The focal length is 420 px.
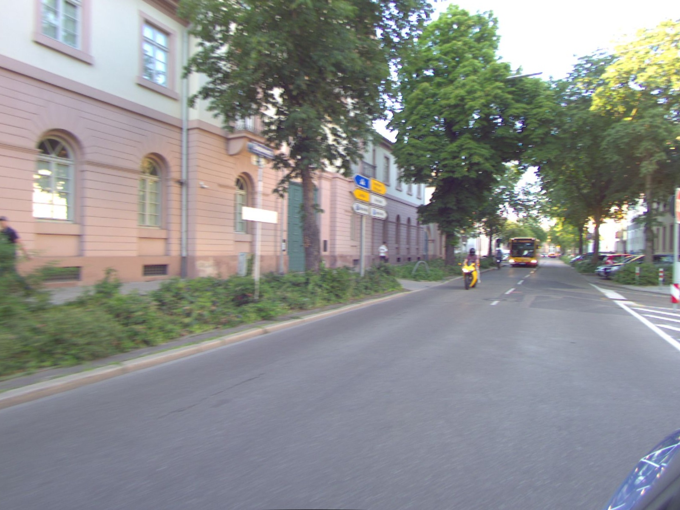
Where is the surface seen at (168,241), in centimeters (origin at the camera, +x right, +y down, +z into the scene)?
(-597, -46, 1439)

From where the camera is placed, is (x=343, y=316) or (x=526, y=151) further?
(x=526, y=151)

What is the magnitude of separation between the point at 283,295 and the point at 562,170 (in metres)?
26.9

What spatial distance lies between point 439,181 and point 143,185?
16.4 metres

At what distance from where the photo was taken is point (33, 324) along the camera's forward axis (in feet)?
16.8

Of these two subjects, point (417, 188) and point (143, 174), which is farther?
point (417, 188)

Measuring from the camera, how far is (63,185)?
11.5 m

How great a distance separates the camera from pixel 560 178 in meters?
34.9

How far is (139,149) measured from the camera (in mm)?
13134

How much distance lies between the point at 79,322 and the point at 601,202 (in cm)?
3431

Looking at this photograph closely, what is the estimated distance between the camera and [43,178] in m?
11.0

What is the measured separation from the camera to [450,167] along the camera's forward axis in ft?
77.8

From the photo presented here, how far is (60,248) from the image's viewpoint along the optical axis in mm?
11208

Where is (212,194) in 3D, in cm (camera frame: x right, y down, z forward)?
(-472, -214, 1533)

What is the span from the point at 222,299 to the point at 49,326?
5106 mm

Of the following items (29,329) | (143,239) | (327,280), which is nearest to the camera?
(29,329)

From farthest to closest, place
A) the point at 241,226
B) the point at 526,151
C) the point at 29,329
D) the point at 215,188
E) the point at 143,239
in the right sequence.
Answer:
1. the point at 526,151
2. the point at 241,226
3. the point at 215,188
4. the point at 143,239
5. the point at 29,329

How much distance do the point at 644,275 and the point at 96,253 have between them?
76.9ft

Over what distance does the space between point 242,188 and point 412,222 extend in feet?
81.0

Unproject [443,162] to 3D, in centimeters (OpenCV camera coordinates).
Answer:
(656, -564, 2724)

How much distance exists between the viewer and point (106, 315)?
238 inches

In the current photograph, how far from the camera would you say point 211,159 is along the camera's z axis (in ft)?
49.8

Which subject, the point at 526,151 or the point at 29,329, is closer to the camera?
the point at 29,329
